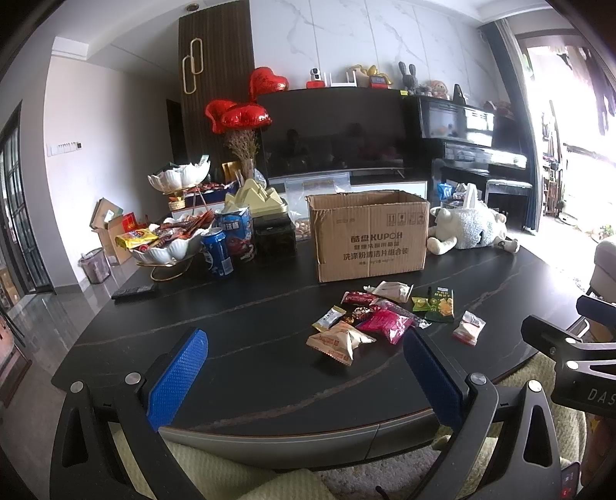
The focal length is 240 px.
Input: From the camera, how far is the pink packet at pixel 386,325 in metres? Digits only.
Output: 0.317
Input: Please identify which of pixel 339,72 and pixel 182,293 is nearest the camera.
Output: pixel 182,293
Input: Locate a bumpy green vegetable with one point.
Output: not in view
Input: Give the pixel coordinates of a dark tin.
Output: 275,240
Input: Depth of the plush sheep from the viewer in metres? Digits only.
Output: 0.507
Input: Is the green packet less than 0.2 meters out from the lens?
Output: no
